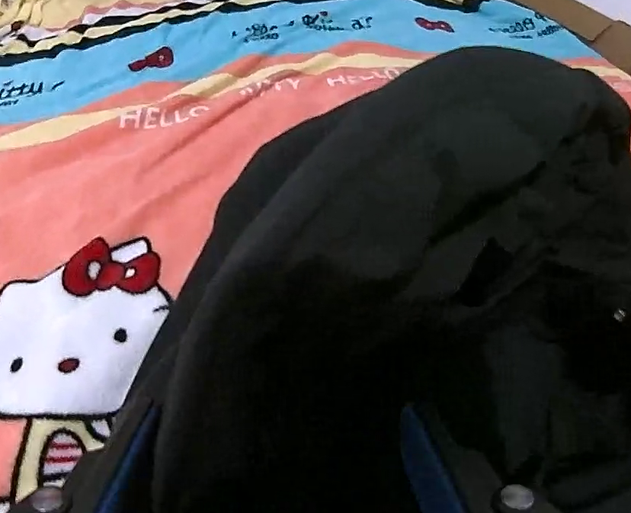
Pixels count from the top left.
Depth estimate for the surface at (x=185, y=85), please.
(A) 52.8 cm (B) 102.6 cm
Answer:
(A) 52.8 cm
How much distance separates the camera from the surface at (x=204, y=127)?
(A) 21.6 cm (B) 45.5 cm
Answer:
(B) 45.5 cm
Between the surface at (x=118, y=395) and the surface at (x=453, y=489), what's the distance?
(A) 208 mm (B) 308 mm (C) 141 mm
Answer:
(A) 208 mm
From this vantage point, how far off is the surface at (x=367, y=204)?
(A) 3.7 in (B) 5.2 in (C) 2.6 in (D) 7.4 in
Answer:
(A) 3.7 in
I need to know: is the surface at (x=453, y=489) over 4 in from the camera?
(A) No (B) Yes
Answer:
(A) No
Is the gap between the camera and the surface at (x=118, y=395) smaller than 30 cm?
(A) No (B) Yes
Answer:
(B) Yes
